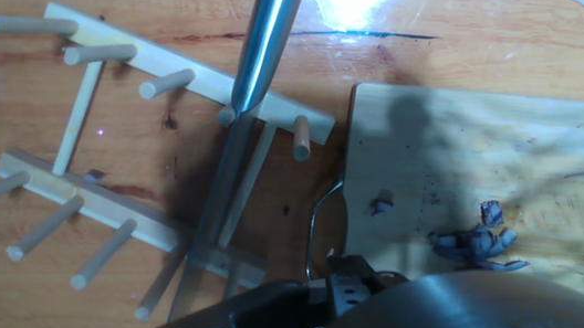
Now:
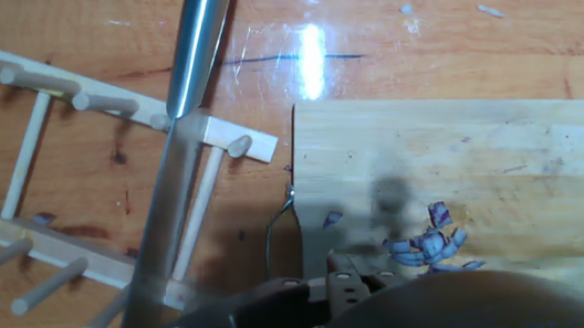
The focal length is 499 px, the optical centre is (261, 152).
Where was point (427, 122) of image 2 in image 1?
[494, 117]
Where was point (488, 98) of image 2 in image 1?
[562, 96]
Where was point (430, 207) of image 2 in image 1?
[483, 205]
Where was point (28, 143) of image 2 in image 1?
[80, 101]
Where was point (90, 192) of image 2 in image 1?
[139, 154]
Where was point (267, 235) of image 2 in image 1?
[311, 212]
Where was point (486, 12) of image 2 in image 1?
[577, 2]
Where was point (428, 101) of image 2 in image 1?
[499, 95]
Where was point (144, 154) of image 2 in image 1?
[195, 121]
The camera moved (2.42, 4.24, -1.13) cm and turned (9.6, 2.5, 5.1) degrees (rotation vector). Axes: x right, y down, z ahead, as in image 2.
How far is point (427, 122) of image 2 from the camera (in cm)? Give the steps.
Match in image 1: (494, 117)
Lens distortion: small
Corrected for the turn = (494, 117) rotated by (-9.6, -2.5, -5.1) degrees = (468, 181)
Disparity in y = 181 − 122 = 59 px
Pixels from centre = 181 − 152 = 29 px
Depth = (focal length × move down − pixels from centre × move ahead) ÷ disparity = (499 × 4.24 − 29 × (-1.13)) ÷ 59 = (2115.76 − (-32.77)) ÷ 59 = 2148.53 ÷ 59 = 36.4 cm
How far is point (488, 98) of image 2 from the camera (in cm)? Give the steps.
Match in image 1: (562, 96)
Lens distortion: small
Corrected for the turn = (562, 96) rotated by (-9.6, -2.5, -5.1) degrees = (528, 155)
Disparity in y = 155 − 98 = 57 px
Pixels from centre = 155 − 152 = 3 px
Depth = (focal length × move down − pixels from centre × move ahead) ÷ disparity = (499 × 4.24 − 3 × (-1.13)) ÷ 57 = (2115.76 − (-3.39)) ÷ 57 = 2119.15 ÷ 57 = 37.2 cm
